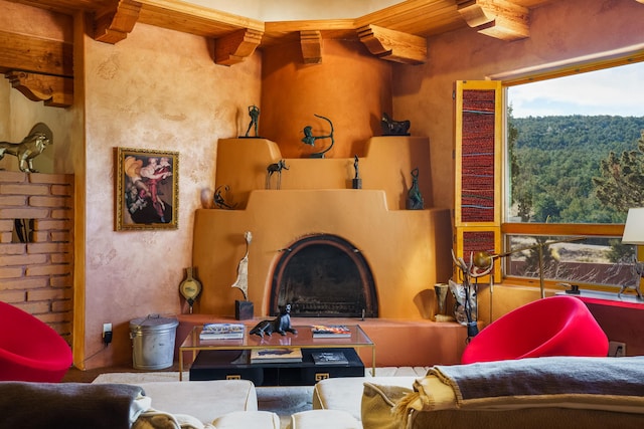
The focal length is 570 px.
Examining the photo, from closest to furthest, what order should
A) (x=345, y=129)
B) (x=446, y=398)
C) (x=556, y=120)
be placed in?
(x=446, y=398)
(x=556, y=120)
(x=345, y=129)

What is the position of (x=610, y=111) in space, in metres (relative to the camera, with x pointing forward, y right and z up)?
(4.55, 2.31, 0.83)

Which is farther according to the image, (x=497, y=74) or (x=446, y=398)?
(x=497, y=74)

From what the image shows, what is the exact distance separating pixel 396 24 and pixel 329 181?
63.6 inches

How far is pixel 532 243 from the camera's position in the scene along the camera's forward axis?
16.6ft

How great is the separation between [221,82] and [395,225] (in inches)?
90.0

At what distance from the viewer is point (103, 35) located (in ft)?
16.0

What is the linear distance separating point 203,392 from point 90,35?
367 cm

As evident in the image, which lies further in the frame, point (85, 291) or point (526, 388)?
point (85, 291)

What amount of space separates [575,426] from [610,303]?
10.2 feet

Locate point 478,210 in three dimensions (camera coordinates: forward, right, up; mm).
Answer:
(5168, 1424, 37)

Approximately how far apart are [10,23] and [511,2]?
4.22 meters

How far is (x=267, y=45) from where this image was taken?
6.04m

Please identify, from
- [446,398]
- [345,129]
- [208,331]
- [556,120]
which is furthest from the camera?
[345,129]

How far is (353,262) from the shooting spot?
5488 millimetres

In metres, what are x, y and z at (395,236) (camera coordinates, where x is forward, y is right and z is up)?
(5.36, 0.70, -0.21)

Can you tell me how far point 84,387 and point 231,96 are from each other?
4823mm

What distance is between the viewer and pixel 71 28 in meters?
5.13

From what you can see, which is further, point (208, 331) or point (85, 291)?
point (85, 291)

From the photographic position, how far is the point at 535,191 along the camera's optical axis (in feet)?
16.6

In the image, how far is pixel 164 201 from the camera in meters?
5.38

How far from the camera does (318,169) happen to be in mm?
5637

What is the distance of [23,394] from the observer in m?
1.29
